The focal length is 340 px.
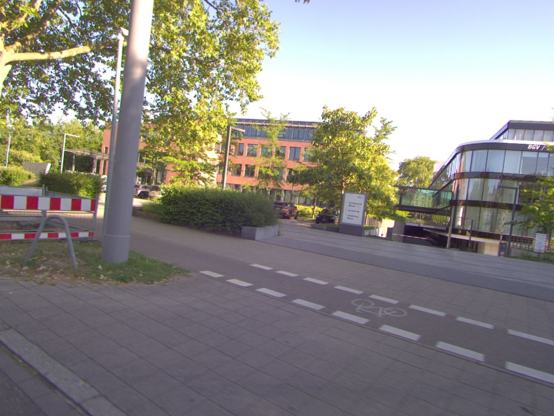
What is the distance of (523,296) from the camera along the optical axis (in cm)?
728

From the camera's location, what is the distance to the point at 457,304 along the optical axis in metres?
6.04

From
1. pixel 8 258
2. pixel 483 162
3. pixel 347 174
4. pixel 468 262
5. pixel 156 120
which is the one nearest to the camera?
pixel 8 258

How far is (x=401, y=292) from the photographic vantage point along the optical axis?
6575 mm

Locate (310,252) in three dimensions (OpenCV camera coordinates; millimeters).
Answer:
(1053, 1366, 10719)

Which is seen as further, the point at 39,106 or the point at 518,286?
the point at 39,106

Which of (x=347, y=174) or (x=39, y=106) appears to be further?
(x=347, y=174)

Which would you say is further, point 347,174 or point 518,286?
point 347,174

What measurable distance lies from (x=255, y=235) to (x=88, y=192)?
14.8 metres

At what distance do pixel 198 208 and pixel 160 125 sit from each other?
5464 millimetres

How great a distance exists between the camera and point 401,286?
23.4 ft

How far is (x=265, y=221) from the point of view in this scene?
1294cm

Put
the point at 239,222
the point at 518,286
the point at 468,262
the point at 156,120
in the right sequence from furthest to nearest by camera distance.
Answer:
the point at 156,120
the point at 468,262
the point at 239,222
the point at 518,286

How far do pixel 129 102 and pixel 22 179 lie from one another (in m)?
29.2

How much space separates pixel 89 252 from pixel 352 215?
51.5 feet

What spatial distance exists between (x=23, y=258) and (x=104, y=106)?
12459 millimetres

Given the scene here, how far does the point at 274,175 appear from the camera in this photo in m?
41.1

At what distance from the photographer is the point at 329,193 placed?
1030 inches

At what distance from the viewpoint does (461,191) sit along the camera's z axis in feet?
158

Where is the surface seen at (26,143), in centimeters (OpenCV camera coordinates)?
(-4808, -1191, 6798)

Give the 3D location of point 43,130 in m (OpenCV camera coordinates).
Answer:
(-11.27, -3.57, 17.09)

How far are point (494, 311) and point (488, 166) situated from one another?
4683 cm

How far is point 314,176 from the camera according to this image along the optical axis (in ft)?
68.4
